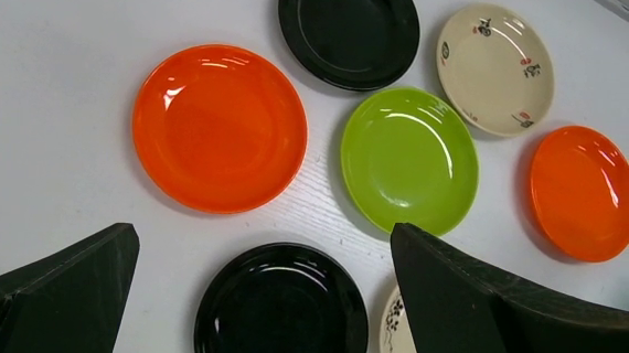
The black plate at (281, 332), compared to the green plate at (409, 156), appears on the left side in the image.
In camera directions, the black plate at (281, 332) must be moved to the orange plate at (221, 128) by 53 mm to the left, 174 mm up and 19 mm forward.
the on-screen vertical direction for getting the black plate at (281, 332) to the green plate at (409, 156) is up
